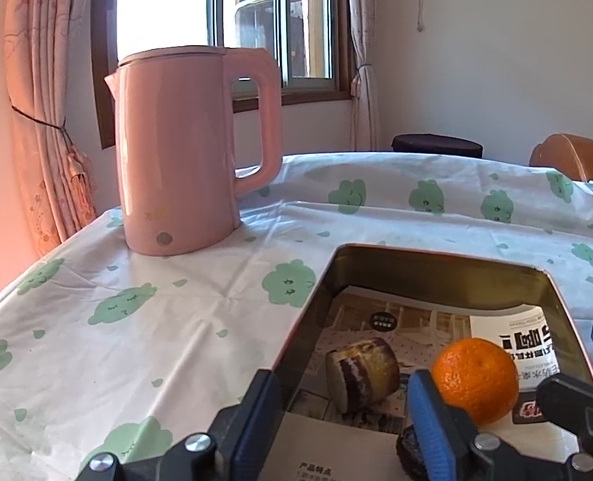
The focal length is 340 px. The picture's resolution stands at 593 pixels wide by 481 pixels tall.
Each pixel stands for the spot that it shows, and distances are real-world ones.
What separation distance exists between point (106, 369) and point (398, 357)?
0.194m

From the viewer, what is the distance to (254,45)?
5.014 feet

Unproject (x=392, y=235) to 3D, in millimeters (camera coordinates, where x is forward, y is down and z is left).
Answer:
(323, -6, -94)

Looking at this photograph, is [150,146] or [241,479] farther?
[150,146]

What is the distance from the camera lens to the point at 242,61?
1.031 feet

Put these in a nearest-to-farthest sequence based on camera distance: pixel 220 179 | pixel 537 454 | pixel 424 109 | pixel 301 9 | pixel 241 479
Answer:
pixel 241 479 → pixel 537 454 → pixel 220 179 → pixel 301 9 → pixel 424 109

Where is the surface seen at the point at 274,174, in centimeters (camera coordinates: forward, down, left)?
(37.8, -7.5, 2.6)

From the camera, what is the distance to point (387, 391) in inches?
5.75

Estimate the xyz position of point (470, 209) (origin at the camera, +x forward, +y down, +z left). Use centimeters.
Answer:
(37.2, -4.4, -21.0)

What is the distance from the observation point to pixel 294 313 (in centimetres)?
23.5

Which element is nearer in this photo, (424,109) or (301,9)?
(301,9)

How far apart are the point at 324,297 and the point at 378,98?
100.05 inches

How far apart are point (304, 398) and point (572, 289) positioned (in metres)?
0.254

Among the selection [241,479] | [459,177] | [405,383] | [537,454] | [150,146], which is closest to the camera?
[241,479]

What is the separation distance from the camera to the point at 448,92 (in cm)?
213.3

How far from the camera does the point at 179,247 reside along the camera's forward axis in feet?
1.104

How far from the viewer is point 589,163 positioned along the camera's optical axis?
0.973 m

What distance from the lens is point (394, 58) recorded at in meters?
2.224

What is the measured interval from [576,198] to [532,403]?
0.365m

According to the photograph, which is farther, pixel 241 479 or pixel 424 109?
pixel 424 109

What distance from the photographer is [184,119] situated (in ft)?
1.003

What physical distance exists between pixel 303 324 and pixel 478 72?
2.543 metres

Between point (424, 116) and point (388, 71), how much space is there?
449 millimetres
